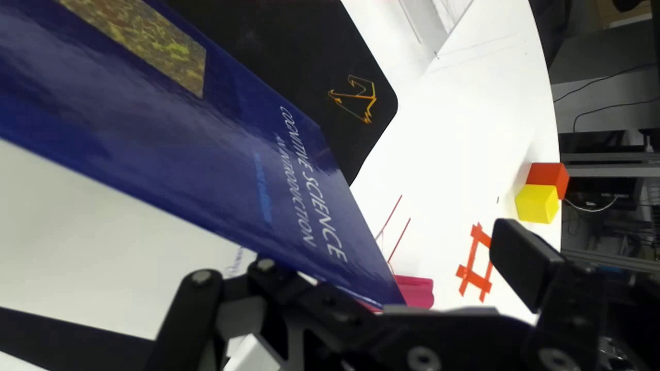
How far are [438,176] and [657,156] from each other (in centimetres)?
289.1

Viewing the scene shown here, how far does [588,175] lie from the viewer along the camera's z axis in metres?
2.68

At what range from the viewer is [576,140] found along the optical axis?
287.2cm

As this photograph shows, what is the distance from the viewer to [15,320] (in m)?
0.21

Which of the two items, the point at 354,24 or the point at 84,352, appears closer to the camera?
the point at 84,352

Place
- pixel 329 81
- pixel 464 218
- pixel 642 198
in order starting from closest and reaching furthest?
pixel 329 81 → pixel 464 218 → pixel 642 198

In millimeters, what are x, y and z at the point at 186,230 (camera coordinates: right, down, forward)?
(-102, 34, 262)

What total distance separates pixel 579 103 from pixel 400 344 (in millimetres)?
2929

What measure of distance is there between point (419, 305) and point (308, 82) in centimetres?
28.2

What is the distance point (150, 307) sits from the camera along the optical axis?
0.823 feet

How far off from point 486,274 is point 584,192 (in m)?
3.08

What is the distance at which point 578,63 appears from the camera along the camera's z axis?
2451mm

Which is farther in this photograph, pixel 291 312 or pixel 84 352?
pixel 84 352

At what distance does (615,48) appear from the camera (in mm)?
2349

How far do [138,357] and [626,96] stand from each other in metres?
2.84

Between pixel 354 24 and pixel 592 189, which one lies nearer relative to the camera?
pixel 354 24

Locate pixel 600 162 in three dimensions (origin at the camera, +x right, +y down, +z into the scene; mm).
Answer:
(2054, -167, 2626)

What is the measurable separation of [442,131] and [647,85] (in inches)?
94.58

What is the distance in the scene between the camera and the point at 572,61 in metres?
2.51

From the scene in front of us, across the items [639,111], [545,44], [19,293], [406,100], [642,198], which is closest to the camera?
[19,293]

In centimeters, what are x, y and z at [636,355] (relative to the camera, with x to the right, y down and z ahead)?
(9.2, 5.0, 10.4)

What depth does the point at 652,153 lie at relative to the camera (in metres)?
2.45

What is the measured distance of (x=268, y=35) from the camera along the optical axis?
0.979 ft
